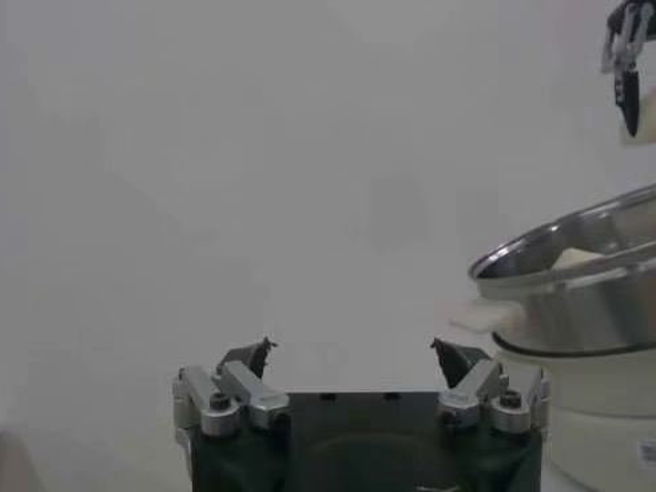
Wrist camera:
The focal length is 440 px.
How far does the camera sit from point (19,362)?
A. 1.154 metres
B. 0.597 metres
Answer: B
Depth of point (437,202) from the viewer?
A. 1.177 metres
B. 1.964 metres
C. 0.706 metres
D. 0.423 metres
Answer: C
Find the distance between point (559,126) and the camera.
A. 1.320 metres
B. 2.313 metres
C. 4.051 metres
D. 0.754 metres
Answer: D
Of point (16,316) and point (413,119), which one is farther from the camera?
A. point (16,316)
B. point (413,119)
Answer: B
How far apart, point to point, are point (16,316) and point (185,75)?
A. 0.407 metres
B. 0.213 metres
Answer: A
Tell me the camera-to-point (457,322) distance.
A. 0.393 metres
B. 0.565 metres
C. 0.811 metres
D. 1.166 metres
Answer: A
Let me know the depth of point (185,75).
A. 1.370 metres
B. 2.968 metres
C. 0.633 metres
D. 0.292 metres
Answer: C
